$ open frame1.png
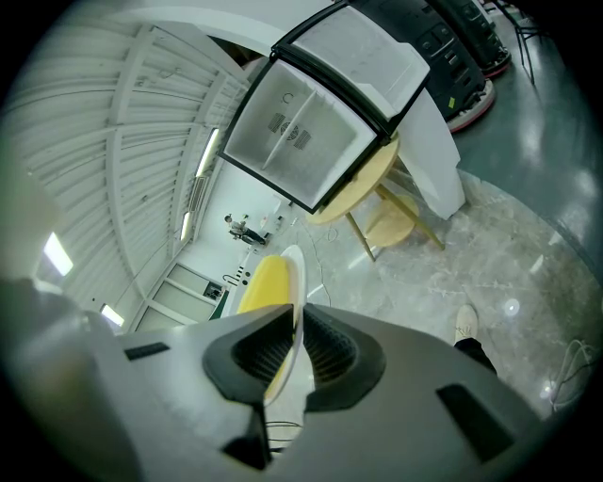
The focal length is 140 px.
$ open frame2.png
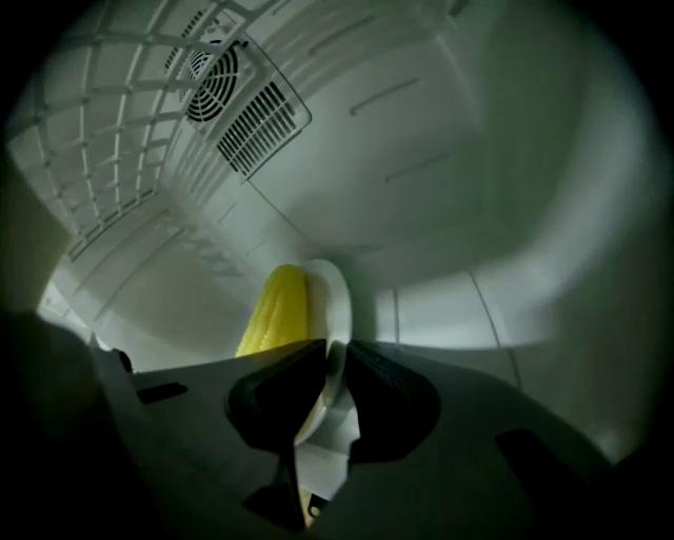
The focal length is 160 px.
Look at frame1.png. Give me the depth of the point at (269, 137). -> 58.9 centimetres, roughly.
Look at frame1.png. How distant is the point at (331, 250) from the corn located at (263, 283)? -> Close to 152.5 centimetres.
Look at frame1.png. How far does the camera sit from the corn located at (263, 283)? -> I'd estimate 13.2 centimetres.
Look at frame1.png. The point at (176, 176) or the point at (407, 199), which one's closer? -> The point at (407, 199), I think.
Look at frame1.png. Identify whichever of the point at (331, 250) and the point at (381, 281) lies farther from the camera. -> It's the point at (331, 250).
